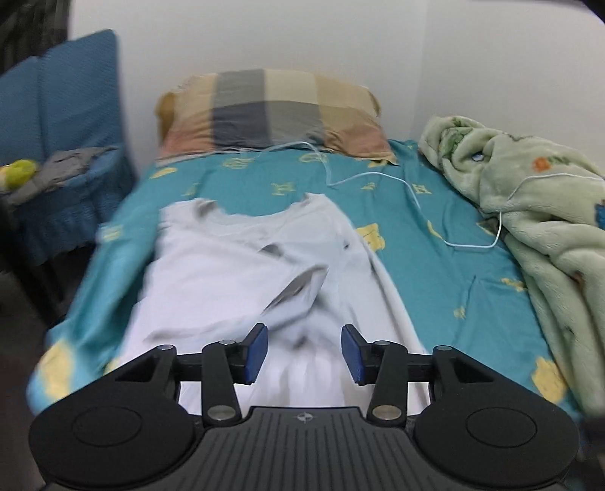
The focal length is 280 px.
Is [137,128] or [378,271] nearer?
[378,271]

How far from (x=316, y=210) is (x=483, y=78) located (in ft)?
3.027

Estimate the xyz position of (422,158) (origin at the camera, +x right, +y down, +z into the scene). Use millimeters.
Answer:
(355, -321, 761)

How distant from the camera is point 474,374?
0.073 metres

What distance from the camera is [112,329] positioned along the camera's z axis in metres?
0.230

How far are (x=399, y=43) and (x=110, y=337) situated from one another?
4.493ft

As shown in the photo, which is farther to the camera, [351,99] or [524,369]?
[351,99]

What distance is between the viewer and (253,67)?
85.7cm

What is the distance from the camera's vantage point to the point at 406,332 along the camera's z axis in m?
0.227

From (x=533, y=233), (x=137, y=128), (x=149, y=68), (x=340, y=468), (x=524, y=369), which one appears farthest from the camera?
(x=137, y=128)

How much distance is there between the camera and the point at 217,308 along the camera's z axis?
236mm

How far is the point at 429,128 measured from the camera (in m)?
0.748

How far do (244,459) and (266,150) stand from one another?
2.384 ft

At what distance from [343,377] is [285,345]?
60mm

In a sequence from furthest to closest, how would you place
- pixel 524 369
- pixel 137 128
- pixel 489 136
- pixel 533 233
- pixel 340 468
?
pixel 137 128 > pixel 489 136 > pixel 533 233 > pixel 524 369 > pixel 340 468

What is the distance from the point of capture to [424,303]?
1.002 feet

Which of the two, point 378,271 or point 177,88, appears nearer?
point 378,271

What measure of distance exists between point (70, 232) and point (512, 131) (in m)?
1.450

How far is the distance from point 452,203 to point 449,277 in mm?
280

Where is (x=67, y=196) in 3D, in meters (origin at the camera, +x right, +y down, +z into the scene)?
(-0.680, -0.194, 0.573)

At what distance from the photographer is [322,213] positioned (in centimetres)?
40.0

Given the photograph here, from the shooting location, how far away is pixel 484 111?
76.1 cm

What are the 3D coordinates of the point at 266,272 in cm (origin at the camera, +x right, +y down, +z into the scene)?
(-3.7, 0.8, 26.3)
